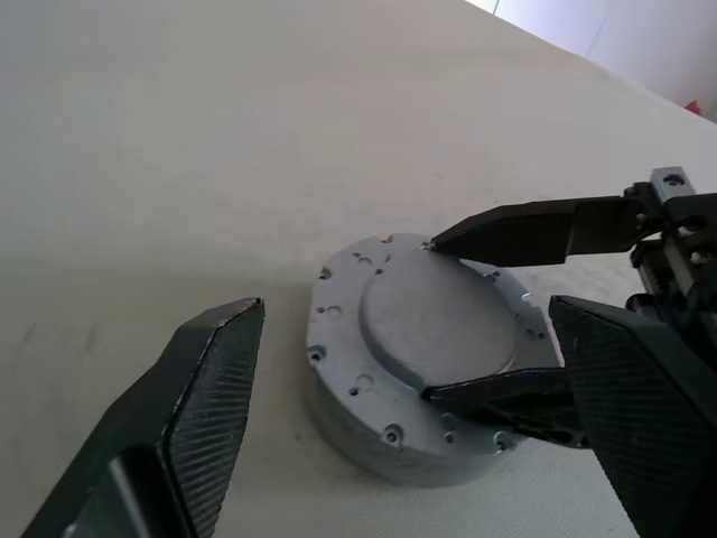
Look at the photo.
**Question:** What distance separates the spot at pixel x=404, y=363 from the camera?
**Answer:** ~14.5 cm

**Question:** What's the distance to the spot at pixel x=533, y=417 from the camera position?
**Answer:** ~12.3 cm

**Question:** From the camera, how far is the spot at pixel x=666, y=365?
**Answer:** ~6.6 cm

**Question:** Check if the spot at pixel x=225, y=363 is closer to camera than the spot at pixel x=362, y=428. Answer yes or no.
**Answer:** yes

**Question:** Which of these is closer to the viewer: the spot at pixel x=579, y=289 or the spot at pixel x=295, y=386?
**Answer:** the spot at pixel x=295, y=386

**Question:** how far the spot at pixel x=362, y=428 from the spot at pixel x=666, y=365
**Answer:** ~9.1 cm

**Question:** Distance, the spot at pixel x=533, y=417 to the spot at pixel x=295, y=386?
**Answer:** ~8.4 cm

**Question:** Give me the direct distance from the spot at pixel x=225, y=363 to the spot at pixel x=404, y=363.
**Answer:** ~7.8 cm

